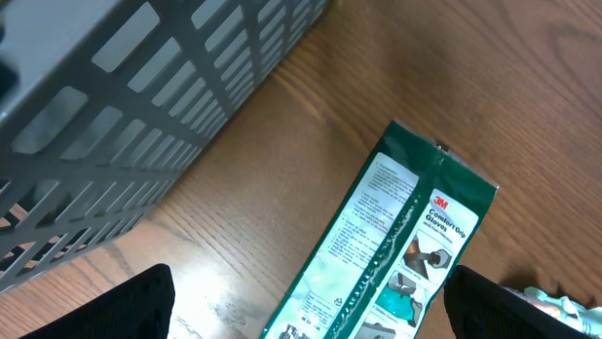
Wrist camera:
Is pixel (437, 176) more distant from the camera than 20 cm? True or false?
true
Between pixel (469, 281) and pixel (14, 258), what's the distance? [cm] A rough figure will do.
around 20 cm
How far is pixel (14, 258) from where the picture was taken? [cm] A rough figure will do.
around 16 cm
